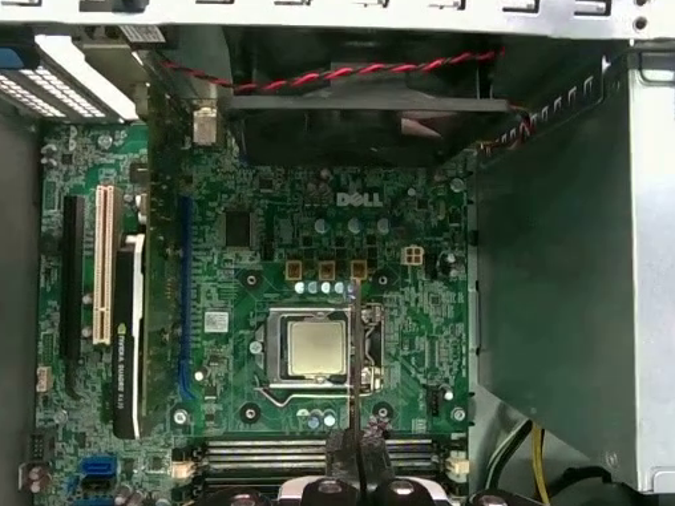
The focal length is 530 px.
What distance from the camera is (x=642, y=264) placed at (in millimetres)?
169

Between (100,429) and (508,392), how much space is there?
222mm

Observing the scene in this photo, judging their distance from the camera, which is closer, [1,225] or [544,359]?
[544,359]

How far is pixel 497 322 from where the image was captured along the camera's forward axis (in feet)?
0.94

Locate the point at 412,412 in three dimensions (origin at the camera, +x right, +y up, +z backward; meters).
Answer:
(0.043, -0.091, -0.304)

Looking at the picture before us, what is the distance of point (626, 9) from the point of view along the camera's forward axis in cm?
15.5

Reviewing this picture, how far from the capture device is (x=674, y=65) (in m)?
0.17

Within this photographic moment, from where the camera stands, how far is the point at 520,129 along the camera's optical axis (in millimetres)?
255

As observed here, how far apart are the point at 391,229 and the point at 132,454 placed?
194mm

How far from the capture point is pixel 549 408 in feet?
0.74

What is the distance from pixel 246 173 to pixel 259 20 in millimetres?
160

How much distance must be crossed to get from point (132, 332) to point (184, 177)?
4.09 inches

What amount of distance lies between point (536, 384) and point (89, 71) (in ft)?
0.78

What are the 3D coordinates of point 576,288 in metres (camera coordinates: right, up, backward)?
(0.091, -0.014, -0.203)

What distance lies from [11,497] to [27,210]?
15.1cm

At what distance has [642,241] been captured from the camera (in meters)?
0.17

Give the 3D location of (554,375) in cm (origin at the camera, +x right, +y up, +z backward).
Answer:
(9.0, -5.1, -22.1)

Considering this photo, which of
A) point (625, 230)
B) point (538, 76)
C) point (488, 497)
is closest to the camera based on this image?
point (488, 497)

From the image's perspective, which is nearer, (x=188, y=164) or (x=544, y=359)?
(x=544, y=359)

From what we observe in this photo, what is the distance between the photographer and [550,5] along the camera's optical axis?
6.03 inches

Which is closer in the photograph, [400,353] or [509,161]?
[509,161]

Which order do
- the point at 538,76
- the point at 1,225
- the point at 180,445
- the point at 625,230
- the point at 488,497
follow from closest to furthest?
the point at 488,497, the point at 625,230, the point at 538,76, the point at 1,225, the point at 180,445

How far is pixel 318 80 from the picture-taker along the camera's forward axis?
157 mm
